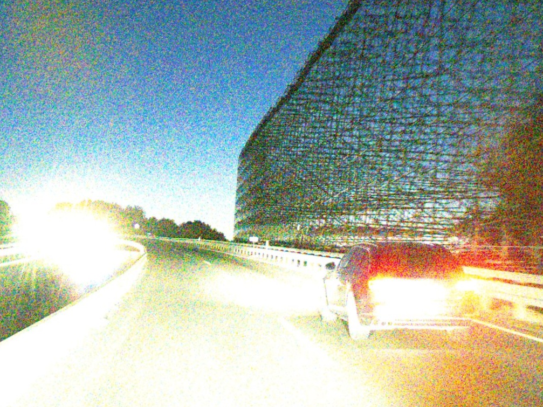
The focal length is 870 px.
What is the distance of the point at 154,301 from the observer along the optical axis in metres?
19.9

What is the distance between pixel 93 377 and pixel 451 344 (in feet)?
18.6

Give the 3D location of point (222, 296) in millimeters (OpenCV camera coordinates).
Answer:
(-1240, 2238, 21807)

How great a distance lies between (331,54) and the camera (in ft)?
204

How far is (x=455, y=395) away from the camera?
28.2ft

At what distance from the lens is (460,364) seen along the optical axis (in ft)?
35.3

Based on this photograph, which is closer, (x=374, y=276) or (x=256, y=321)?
(x=374, y=276)

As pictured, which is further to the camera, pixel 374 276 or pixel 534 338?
pixel 534 338

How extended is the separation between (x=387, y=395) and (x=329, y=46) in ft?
205

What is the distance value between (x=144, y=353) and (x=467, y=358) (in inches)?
164

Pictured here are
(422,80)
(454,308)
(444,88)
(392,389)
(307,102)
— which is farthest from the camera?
(307,102)

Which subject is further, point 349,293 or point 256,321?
point 256,321

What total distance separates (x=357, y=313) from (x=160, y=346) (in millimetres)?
3127

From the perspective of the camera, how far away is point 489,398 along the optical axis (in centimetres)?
851

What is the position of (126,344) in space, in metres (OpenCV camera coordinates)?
(-2.04, 1.89, 12.17)

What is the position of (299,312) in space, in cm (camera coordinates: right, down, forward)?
(55, 210, 1752)

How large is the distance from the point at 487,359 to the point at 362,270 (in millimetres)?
2864

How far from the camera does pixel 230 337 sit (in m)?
13.1

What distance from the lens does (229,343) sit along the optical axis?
1222 cm

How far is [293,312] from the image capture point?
1755 cm

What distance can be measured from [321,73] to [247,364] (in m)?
57.9

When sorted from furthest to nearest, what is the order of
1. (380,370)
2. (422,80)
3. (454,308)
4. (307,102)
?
1. (307,102)
2. (422,80)
3. (454,308)
4. (380,370)

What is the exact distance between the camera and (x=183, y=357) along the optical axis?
10783 mm
